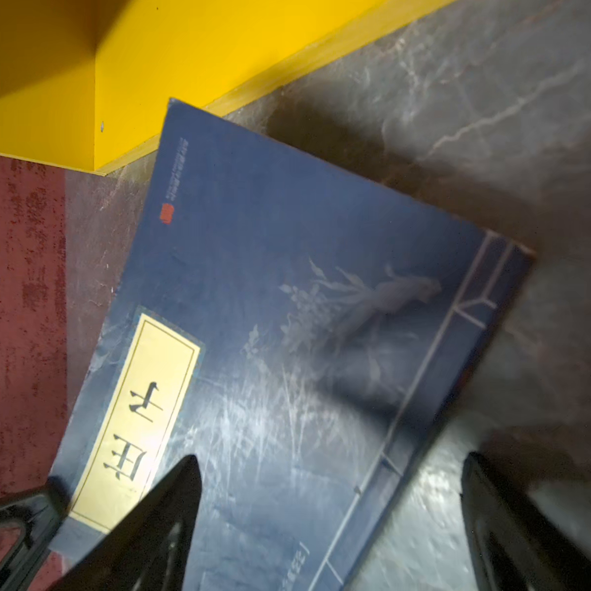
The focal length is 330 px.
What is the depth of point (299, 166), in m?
0.108
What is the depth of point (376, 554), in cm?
11.9
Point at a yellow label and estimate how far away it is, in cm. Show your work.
Position in the image: (133, 438)
Endpoints: (98, 530), (172, 330)
Apparent span = sqrt((172 - 98)^2 + (530 - 330)^2) = 213 px
Real span ≈ 9.1 cm
Distance = focal length * real span / apparent span = 330 * 9.1 / 213 = 14.1 cm
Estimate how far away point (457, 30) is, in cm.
9.8
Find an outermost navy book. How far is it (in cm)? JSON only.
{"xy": [307, 309], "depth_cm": 11.0}
